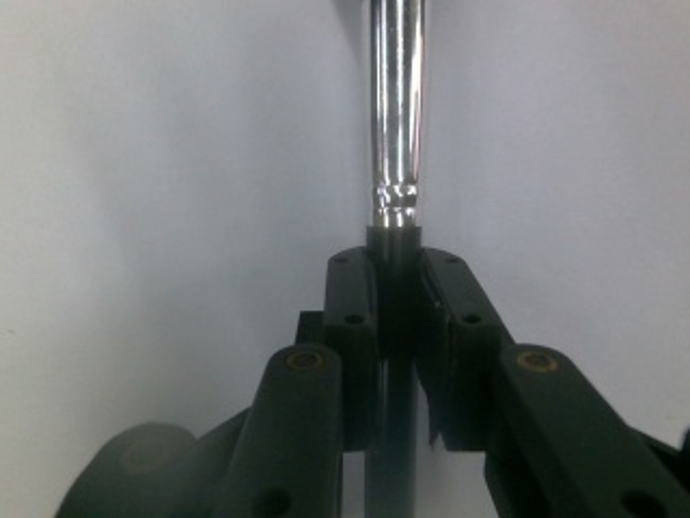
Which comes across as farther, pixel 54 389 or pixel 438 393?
pixel 54 389

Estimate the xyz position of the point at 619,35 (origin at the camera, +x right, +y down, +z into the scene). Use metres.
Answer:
(0.065, -0.053, 0.109)

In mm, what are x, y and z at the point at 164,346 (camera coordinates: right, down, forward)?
(-48, 23, 124)

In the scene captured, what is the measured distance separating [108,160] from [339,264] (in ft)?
0.231

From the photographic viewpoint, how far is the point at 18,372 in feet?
0.419

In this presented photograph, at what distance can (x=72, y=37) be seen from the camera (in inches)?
4.64

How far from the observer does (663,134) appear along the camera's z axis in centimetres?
11.1

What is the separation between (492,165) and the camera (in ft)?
0.374

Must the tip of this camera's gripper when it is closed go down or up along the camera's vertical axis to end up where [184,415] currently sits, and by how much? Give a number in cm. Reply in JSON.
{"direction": "down", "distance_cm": 3.6}

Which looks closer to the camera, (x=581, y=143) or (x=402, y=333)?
(x=402, y=333)

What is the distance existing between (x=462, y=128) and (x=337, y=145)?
3.1cm

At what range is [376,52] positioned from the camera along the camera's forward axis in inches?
3.22

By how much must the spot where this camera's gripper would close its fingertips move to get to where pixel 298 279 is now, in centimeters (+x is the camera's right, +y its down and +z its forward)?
(-2.2, -0.1, 0.8)

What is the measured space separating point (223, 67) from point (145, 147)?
2.8 cm

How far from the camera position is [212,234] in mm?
120

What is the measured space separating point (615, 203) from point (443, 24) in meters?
0.060

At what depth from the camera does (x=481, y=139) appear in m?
0.113

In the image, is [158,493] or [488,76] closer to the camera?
[158,493]

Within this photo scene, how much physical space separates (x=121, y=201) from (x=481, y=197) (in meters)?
0.092

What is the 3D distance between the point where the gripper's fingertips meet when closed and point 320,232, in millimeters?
22

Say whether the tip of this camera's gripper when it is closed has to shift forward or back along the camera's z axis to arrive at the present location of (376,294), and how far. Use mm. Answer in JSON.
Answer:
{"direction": "back", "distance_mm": 22}

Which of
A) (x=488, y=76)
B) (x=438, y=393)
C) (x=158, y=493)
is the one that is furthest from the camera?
(x=488, y=76)

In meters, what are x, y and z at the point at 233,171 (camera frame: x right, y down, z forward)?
(-0.028, -0.022, 0.118)

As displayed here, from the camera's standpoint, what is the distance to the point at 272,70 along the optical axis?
0.115 metres

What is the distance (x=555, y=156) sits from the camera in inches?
4.44

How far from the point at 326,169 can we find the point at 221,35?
0.137ft

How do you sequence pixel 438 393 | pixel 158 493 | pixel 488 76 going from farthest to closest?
1. pixel 488 76
2. pixel 438 393
3. pixel 158 493
